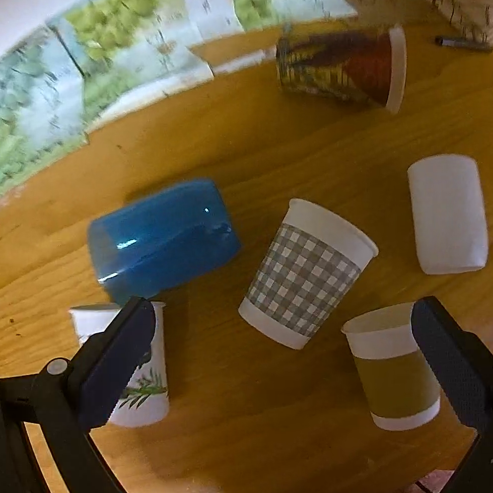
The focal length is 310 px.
**Question:** Suppose the left side of the image were blacked out. Would the dark patterned cup seen at 342,67 be hidden?
**Answer:** No

**Question:** If a detector's box slid from the plain white cup seen at 448,214 onto the dark patterned cup seen at 342,67 by mistake, did it slide left or right?
**Answer:** Left

**Question:** Viewing this image upside down (turned, not mirrored), which side of the blue cup seen at 164,239 is the plain white cup seen at 448,214 on, right or left?
**Answer:** Left

**Question:** If a level laser beam moves downward across the image from its top, which of the blue cup seen at 164,239 or the leaf-print cup seen at 141,378 does it cross first?
**Answer:** The blue cup

**Question:** In photo terms, if a rope tied to the brown-banded cup seen at 394,365 is pulled rightwards, does the brown-banded cup seen at 394,365 move away from the centre or toward the centre?
**Answer:** Away from the centre

